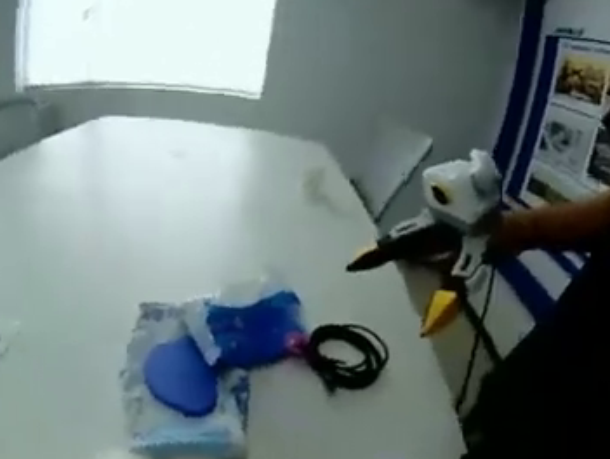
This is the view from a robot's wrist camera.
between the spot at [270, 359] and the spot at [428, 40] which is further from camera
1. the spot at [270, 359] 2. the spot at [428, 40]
2.
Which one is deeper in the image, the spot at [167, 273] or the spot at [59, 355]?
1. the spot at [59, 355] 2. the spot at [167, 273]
2.
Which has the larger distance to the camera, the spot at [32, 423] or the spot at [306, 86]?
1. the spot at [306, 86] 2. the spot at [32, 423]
1.
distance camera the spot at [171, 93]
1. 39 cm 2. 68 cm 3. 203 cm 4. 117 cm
3.
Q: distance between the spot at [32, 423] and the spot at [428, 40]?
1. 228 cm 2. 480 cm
1.
